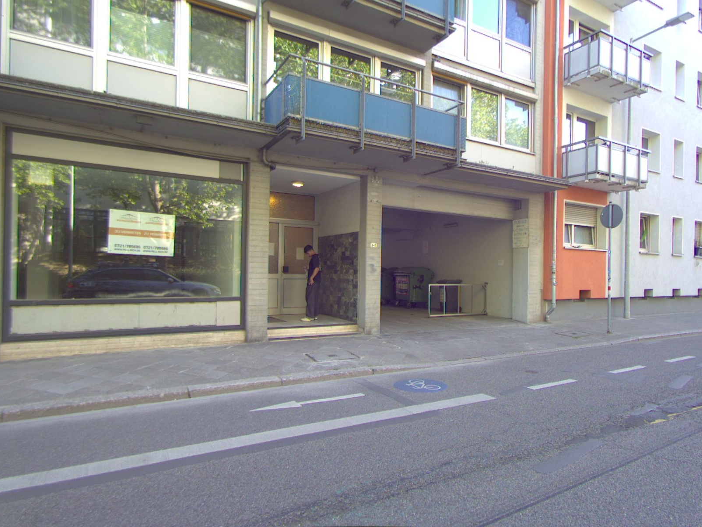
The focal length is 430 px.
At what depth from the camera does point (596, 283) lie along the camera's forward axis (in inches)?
522

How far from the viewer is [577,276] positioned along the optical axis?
42.0ft

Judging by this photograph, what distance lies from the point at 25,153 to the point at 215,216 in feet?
12.8

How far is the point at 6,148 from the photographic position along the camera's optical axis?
664cm

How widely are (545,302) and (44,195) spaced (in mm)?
13642

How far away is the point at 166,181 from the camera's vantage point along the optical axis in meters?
8.43

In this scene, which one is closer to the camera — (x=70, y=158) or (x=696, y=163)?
(x=70, y=158)

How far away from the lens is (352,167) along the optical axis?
9285mm

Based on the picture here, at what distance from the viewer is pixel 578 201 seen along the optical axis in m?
13.1

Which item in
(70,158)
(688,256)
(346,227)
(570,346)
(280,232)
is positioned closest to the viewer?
(70,158)

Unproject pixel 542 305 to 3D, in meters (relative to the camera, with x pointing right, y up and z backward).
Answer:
(5.51, -1.15, -12.26)

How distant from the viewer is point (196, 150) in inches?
312

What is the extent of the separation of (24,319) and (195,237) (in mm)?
6400

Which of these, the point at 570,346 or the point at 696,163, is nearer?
the point at 570,346

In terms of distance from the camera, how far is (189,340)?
779cm

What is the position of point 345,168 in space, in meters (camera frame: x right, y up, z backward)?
(-0.12, 1.94, -9.24)

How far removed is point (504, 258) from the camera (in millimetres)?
12824

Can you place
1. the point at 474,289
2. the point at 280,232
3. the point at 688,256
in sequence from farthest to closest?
1. the point at 688,256
2. the point at 474,289
3. the point at 280,232

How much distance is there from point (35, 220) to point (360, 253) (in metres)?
8.21

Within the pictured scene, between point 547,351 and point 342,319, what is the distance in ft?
14.1

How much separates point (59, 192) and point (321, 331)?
9047mm

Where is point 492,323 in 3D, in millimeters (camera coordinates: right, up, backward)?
(3690, -1494, -11070)

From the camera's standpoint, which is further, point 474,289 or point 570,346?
point 474,289
